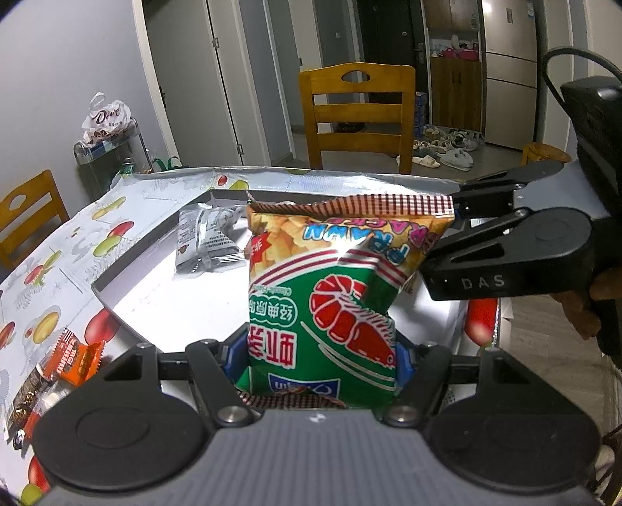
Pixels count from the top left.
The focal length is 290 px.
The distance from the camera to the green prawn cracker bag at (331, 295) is 11 cm.
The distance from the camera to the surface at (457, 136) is 247 cm.
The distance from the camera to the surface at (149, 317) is 23 cm.
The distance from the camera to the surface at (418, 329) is 18 cm.
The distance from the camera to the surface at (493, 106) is 224 cm.
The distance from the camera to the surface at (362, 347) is 11 cm.
